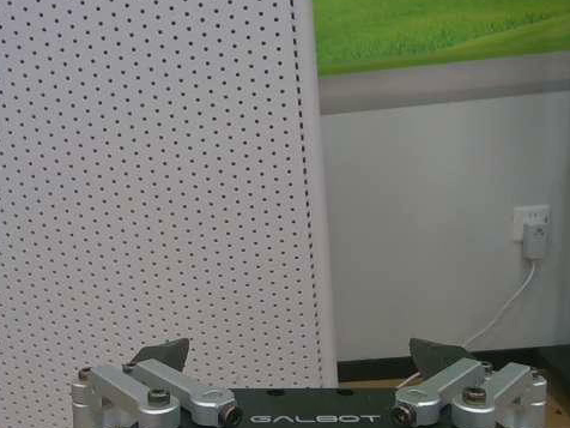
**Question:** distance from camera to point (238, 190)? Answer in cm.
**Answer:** I'd say 59.6 centimeters.

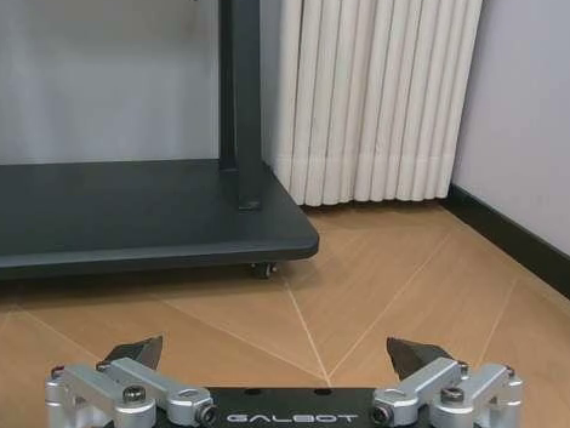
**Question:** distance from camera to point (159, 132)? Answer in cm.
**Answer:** I'd say 101.7 centimeters.

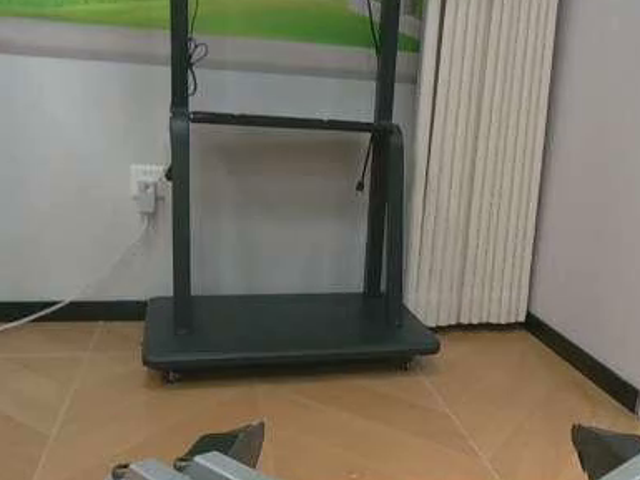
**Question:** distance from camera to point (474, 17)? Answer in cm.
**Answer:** I'd say 168.6 centimeters.

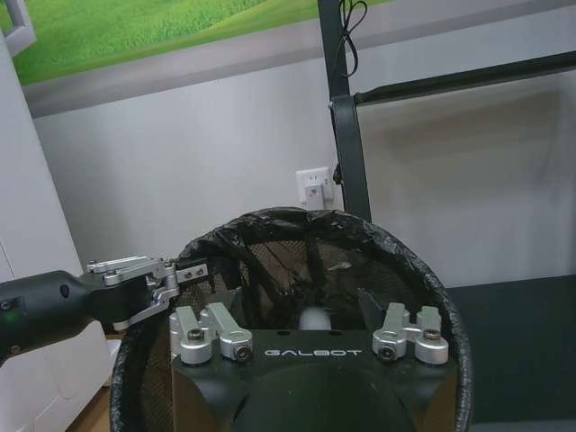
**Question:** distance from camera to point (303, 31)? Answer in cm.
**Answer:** I'd say 81.0 centimeters.

